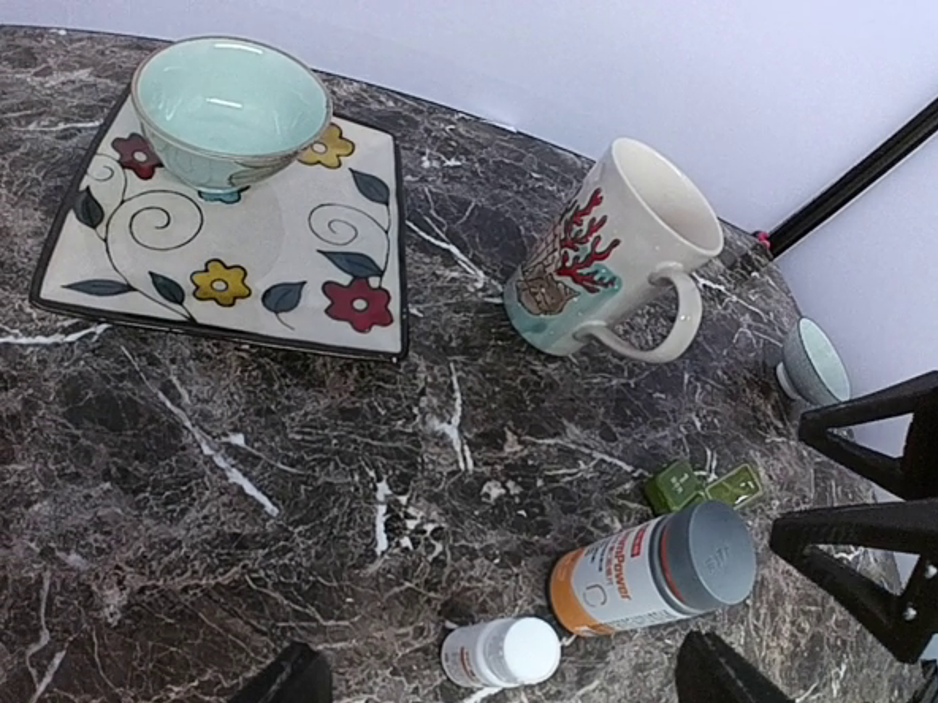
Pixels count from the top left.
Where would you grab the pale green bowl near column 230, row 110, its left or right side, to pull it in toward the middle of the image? right
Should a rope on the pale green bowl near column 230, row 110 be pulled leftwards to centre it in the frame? no
